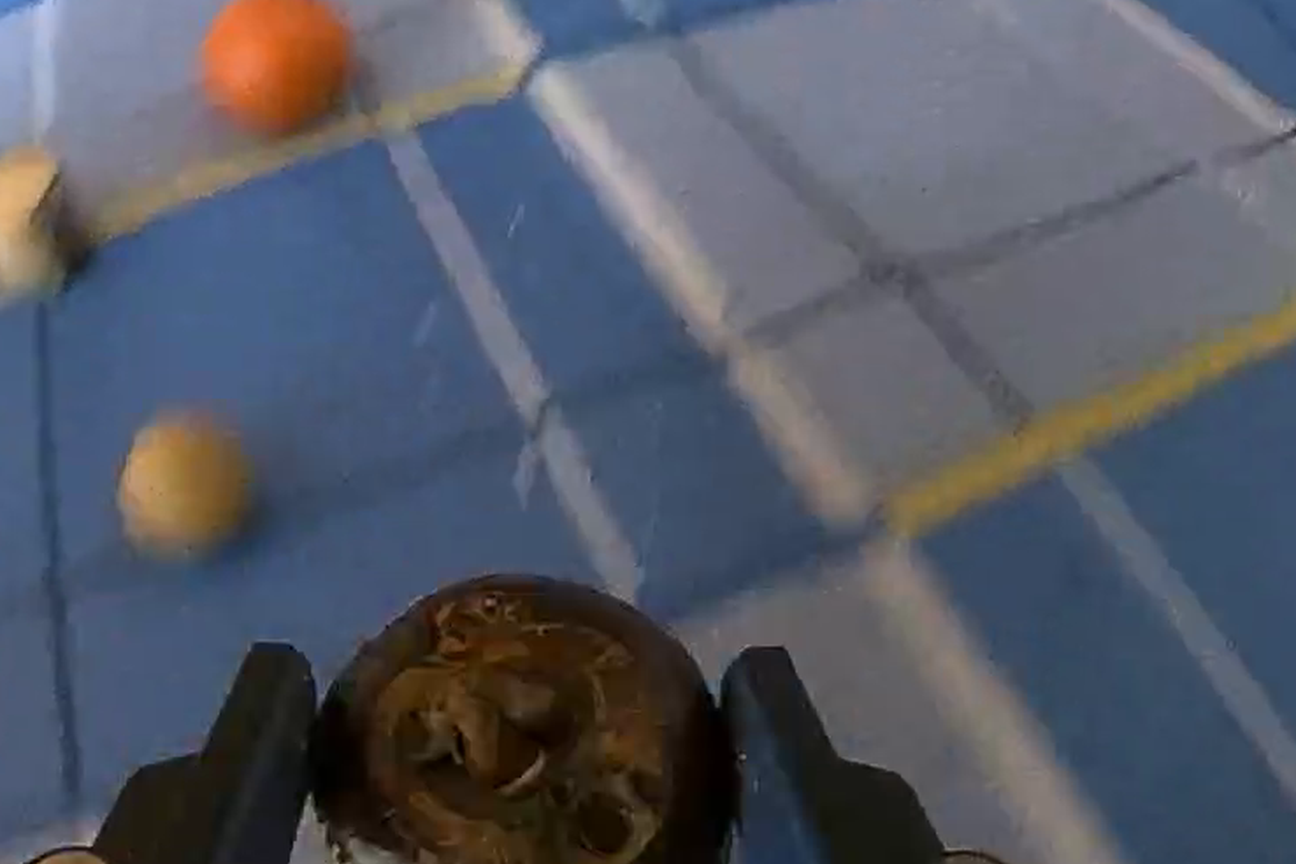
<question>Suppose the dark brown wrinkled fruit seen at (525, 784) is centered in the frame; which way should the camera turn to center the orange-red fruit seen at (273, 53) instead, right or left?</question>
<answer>left</answer>
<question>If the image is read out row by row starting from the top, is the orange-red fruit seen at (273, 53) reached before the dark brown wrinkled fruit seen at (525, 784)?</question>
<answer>yes</answer>
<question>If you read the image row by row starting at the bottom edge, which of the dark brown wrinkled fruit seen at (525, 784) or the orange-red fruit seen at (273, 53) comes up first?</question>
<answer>the dark brown wrinkled fruit</answer>
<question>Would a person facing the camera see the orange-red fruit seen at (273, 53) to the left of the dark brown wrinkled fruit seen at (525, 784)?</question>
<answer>no</answer>
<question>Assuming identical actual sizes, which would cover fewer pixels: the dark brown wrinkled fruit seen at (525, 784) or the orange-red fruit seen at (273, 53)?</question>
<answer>the orange-red fruit</answer>
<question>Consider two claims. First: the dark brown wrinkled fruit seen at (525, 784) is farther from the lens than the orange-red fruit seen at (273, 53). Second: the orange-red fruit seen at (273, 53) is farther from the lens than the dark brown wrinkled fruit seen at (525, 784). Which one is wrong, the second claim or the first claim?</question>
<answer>the first claim</answer>
